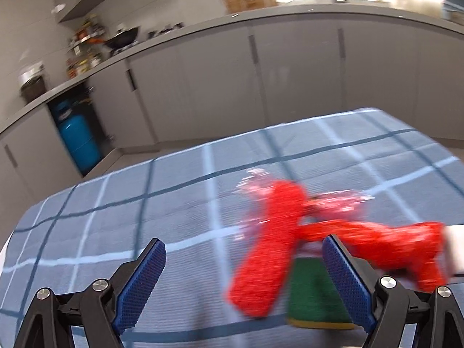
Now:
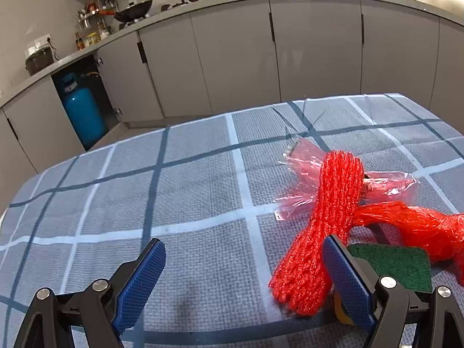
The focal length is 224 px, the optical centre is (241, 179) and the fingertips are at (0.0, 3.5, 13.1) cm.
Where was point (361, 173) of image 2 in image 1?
[303, 197]
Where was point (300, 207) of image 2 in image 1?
[258, 228]
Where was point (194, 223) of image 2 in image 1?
[174, 244]
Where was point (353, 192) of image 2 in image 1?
[296, 214]
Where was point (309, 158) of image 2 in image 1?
[262, 186]
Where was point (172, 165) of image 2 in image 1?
[156, 194]
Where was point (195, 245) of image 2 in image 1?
[173, 262]
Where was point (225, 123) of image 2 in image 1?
[202, 153]
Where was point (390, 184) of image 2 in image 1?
[339, 203]
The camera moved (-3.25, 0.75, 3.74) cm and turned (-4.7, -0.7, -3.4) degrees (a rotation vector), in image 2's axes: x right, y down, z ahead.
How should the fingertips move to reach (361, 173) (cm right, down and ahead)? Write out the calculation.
Match in image 1: (303, 197)
Lens distortion: too large to triangulate
Depth by eye ~ 14.1 cm
Right of the camera ~ 8.4 cm
Down from the camera ~ -0.4 cm
Offset = (right, down, depth) - fingertips = (8.4, -0.4, 14.1) - (0.0, 3.5, 13.1) = (8.4, -3.9, 1.0) cm
Would closing now pinch that exact spot? no
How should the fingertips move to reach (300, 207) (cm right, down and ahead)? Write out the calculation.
Match in image 1: (258, 228)
Lens distortion: small
Corrected for the turn = (258, 228) rotated by (4.7, 0.7, 3.4) degrees = (258, 210)
Disparity in x = 258 - 300 = -42 px
Pixels from centre = 258 - 241 = 17 px
Depth = (focal length * move right - pixels from centre * move ahead) / disparity = (224 * (-3.25) - 17 * 3.74) / (-42) = (-728 - 63.58) / (-42) = -791.58 / (-42) = 18.8 cm
Right of the camera = (x - centre x) * depth / focal length = (300 - 241) * 18.8 / 224 = 5.0 cm
Down from the camera = (y - centre y) * depth / focal length = (207 - 179) * 18.8 / 224 = 2.4 cm
Offset = (right, down, depth) - fingertips = (5.0, 2.4, 18.8) - (0.0, 3.5, 13.1) = (5.0, -1.1, 5.7) cm
Would closing now pinch that exact spot? no
